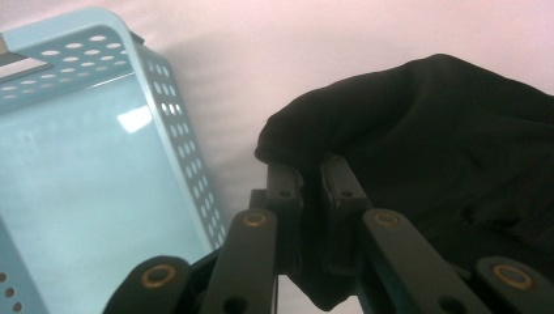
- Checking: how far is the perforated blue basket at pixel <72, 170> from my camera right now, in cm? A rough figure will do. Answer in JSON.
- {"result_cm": 25}
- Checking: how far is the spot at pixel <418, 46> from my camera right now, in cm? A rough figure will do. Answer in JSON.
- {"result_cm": 24}
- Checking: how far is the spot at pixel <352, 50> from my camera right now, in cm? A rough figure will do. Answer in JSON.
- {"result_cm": 24}
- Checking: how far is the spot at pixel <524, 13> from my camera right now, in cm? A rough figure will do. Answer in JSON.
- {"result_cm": 24}
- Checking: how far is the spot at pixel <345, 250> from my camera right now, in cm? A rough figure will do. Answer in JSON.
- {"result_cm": 8}
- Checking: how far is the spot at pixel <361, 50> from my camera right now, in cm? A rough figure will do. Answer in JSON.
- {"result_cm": 24}
